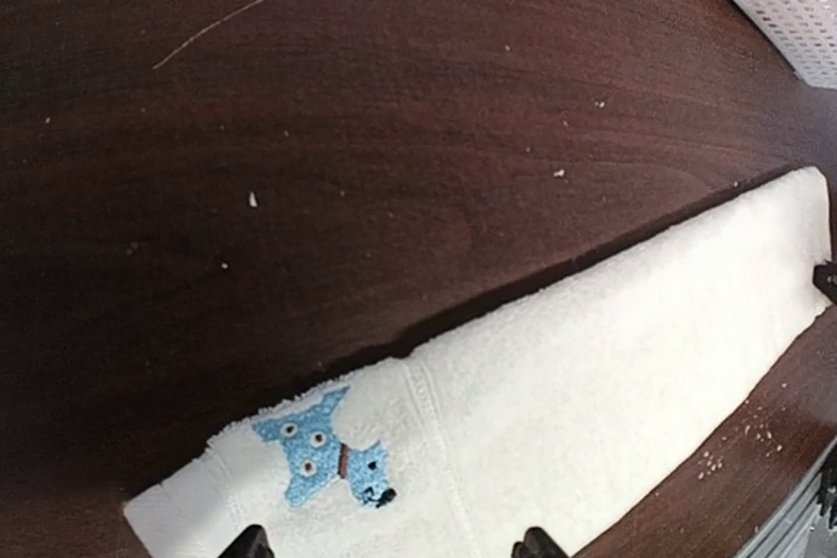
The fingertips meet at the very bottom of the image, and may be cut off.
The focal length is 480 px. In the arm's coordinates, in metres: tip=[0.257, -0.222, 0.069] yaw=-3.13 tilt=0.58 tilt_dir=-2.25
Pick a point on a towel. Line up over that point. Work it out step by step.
Towel: at (394, 482)
Where the gripper would land: (322, 470)
Gap right in the image ≈ 0.025 m
Gap up in the image ≈ -0.007 m
Image right, in the arm's axes = (cos(yaw), sin(yaw)) = (cos(-3.13), sin(-3.13)) = (-1.000, -0.012)
Image up, in the arm's axes = (-sin(yaw), cos(yaw)) = (0.012, -1.000)
Move = gap right × image right + gap up × image up = 0.025 × (-1.000, -0.012) + (-0.007) × (0.012, -1.000) = (-0.025, 0.007) m
New position = tip + move = (0.257, -0.222) + (-0.025, 0.007) = (0.232, -0.215) m
Length of the move = √((-0.025)² + 0.007²) = 0.026 m
Lined up already (within 0.02 m)? 0.026 ≥ 0.02, so no
